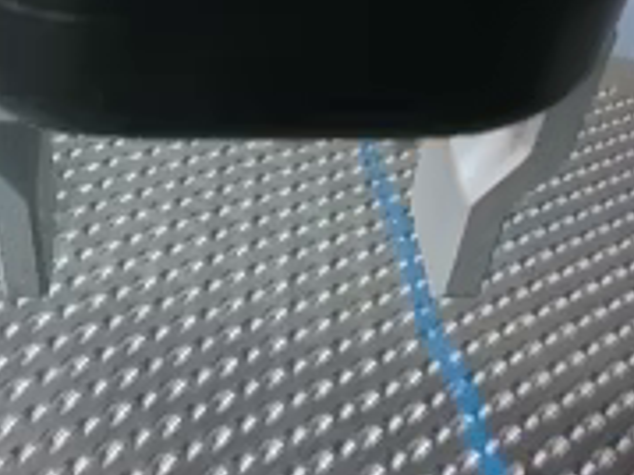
depth of the point at 260,331
A. 971 mm
B. 227 mm
C. 469 mm
C

Is the point at 550,260 less than 200 mm away from where the picture was taken?
A. No
B. Yes
A

nearer the camera? the point at 19,448 or the point at 462,356
A. the point at 19,448
B. the point at 462,356
A

Tell me how far into the scene the point at 536,398 sits, measured from the camera.
A. 490 mm
B. 756 mm
A

Give me the depth of the point at 373,235.
A. 559 mm
B. 305 mm
A

For this image, determine the depth of the point at 572,391.
A. 1075 mm
B. 501 mm
C. 4944 mm
D. 2305 mm
B

